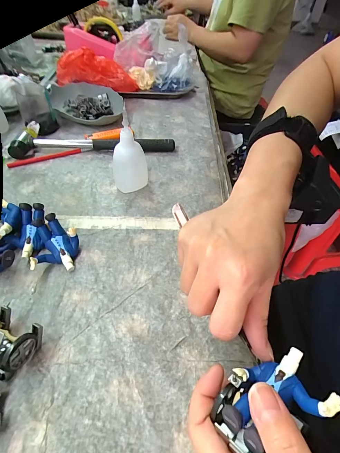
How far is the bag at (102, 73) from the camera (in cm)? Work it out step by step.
Opposite edges: (56, 75), (137, 85)
Actual size ≈ 16.4 cm
Size in the image = √((137 - 56)² + (85 - 75)²) = 82 px
Focal length ≈ 260 px
Depth = focal length × actual size / size in the image = 260 × 16.4 / 82 = 52.0 cm
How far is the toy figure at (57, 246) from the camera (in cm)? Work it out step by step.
Opposite edges: (53, 213), (53, 264)
Actual size ≈ 5.2 cm
Size in the image = 264 - 213 = 51 px
Depth = focal length × actual size / size in the image = 260 × 5.2 / 51 = 26.5 cm
